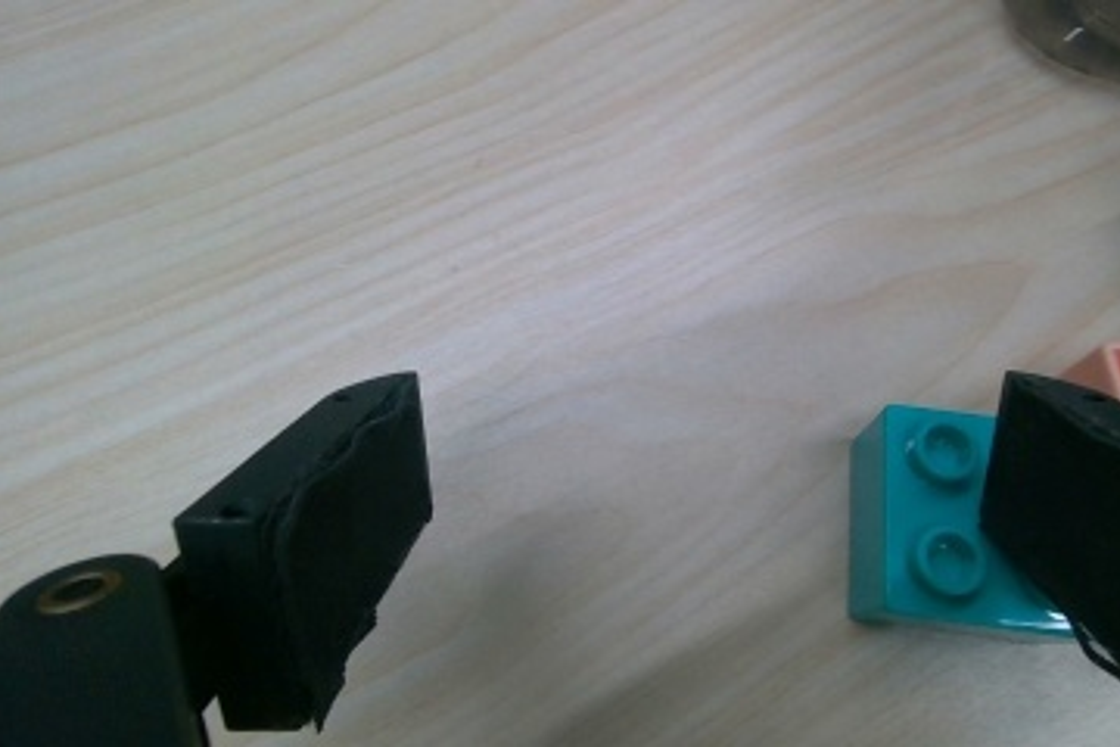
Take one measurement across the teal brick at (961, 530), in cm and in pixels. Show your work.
Real size: about 3.2 cm
Opposite edges: (959, 627), (964, 412)
Apparent size = sqrt((964 - 959)^2 + (627 - 412)^2) = 215 px
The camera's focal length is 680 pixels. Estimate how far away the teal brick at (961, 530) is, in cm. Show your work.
Distance from the camera = focal length * real size / apparent size = 680 * 3.2 / 215 = 10.1 cm
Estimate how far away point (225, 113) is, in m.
0.156
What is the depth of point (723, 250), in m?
0.141
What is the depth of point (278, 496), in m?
0.063
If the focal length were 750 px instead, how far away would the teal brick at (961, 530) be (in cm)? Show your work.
Distance from the camera = focal length * real size / apparent size = 750 * 3.2 / 215 = 11.2 cm
